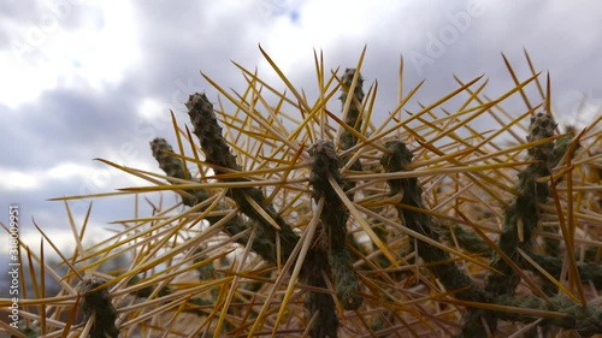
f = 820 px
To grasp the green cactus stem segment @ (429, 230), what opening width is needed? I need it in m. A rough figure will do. Looks like 0.01 m.
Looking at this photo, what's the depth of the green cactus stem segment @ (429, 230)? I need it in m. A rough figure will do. Approximately 0.34 m.
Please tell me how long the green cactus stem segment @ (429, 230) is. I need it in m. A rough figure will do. My estimate is 0.09 m.
